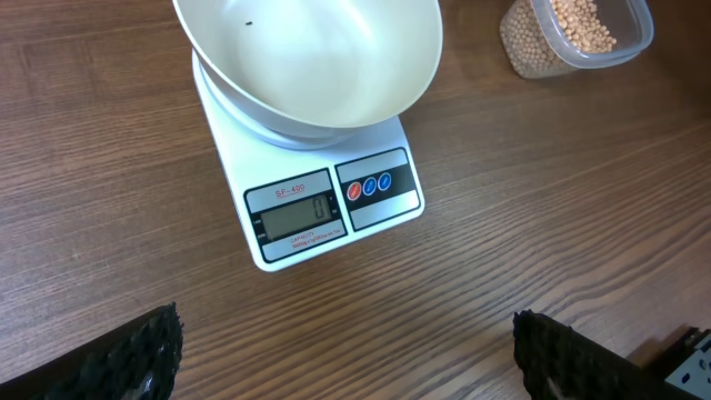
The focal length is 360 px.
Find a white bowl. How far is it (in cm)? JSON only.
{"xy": [322, 65], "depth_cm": 27.8}
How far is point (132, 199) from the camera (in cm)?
24.9
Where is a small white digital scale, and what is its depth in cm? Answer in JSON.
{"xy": [319, 198], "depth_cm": 27.7}
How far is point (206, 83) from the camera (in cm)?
25.4
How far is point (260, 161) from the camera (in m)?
0.26
